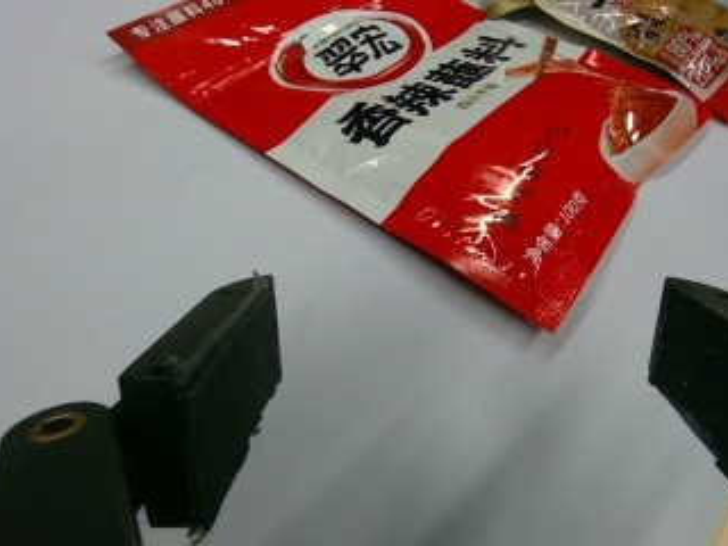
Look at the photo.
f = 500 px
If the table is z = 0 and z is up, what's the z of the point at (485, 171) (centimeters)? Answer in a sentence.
It's 1.7 centimetres up.
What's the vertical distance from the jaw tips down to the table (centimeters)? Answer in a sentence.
The tips are 3.8 centimetres up.
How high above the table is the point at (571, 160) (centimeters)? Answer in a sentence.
Its height is 1.9 centimetres.
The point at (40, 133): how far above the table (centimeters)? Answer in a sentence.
Its height is 0.0 centimetres.
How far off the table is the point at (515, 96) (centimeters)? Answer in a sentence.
Its height is 1.6 centimetres.
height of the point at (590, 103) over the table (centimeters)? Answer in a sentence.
Its height is 2.0 centimetres.
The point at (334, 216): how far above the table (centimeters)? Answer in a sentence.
Its height is 0.0 centimetres.
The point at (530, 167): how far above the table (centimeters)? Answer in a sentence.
Its height is 1.8 centimetres.
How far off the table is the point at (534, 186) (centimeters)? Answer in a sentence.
It's 1.8 centimetres up.
